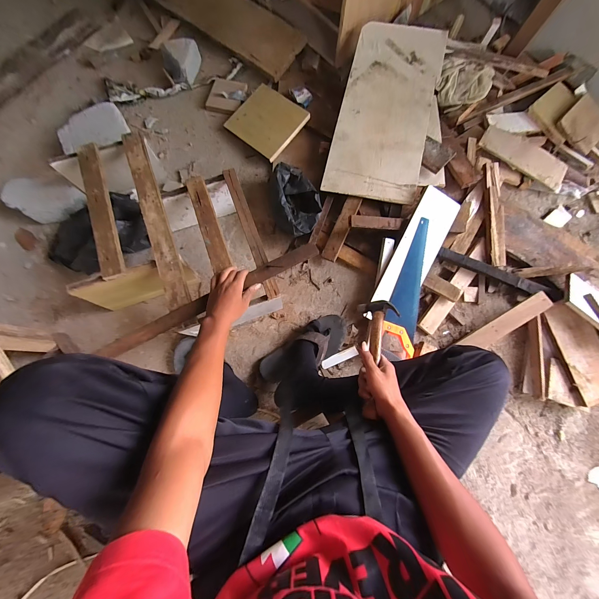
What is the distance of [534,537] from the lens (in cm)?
69.6

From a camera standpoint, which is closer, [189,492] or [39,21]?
[189,492]

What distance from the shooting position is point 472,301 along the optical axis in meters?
0.810

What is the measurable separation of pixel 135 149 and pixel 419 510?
3.236 feet

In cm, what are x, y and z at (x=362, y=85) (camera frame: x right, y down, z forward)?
(19.5, -65.8, 80.5)

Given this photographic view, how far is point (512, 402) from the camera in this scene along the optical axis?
76.2 centimetres

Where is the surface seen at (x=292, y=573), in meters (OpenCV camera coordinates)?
(-0.008, 0.285, 0.271)

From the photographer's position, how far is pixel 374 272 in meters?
0.781

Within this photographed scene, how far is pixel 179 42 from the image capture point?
887 mm

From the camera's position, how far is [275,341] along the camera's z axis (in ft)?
2.479

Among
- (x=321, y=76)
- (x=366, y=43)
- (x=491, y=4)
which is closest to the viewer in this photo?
(x=366, y=43)

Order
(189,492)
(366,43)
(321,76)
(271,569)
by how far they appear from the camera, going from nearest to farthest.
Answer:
(189,492) < (271,569) < (366,43) < (321,76)

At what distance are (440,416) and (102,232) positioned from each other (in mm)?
840

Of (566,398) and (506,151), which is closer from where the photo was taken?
(566,398)

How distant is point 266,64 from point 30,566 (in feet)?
5.406

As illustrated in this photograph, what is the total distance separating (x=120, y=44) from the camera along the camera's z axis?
97.7 cm

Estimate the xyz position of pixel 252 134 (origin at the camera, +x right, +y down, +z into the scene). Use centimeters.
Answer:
(-15.5, -54.4, 86.1)

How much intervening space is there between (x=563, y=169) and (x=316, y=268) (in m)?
0.858

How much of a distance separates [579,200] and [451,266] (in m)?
0.532

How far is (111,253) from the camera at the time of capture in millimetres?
620

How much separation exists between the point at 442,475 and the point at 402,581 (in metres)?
0.181

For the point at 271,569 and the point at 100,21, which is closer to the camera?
the point at 271,569

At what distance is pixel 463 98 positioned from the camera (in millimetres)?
845
